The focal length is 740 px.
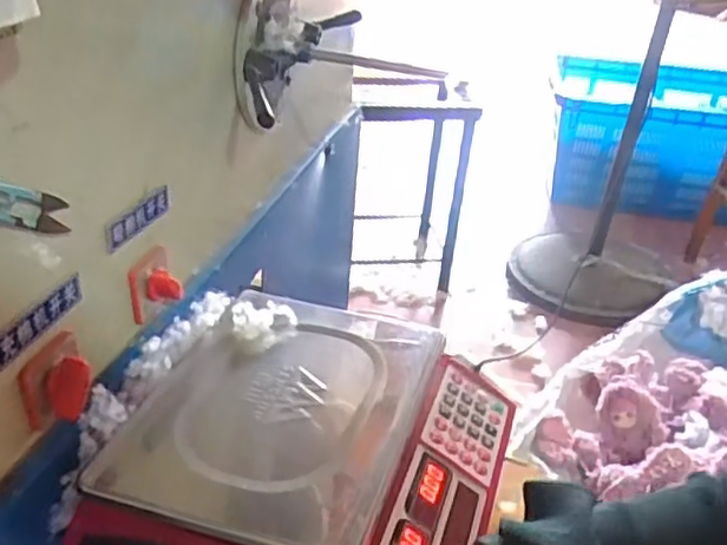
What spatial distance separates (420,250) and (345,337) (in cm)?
123.9

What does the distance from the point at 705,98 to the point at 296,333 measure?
7.340 ft

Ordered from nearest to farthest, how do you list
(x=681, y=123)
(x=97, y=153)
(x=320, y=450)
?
(x=320, y=450)
(x=97, y=153)
(x=681, y=123)

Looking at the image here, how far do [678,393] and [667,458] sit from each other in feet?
0.822

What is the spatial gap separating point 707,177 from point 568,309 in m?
0.815

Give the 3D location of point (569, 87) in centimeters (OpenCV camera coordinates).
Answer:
(70.2, -62.9, 249.1)

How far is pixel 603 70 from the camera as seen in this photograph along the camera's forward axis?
8.046ft

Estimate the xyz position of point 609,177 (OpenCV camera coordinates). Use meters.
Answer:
(0.737, -0.284, 2.186)

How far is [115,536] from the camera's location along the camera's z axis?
582mm

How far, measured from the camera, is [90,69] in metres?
0.721

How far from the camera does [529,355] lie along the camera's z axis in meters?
1.594

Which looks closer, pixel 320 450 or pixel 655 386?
pixel 320 450

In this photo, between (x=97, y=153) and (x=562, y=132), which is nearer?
(x=97, y=153)

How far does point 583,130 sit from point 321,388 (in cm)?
168.4

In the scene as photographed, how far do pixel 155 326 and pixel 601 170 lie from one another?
1.752m

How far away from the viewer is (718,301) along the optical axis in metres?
1.599

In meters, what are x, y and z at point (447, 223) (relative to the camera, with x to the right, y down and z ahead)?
(0.203, -0.118, 1.769)

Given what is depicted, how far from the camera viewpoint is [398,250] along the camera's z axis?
6.346ft

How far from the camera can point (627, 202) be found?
7.393ft

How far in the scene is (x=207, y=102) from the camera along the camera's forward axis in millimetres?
801

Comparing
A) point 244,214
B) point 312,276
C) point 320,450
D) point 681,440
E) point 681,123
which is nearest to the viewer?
point 320,450

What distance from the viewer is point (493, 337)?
5.456 ft

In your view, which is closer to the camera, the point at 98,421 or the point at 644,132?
the point at 98,421
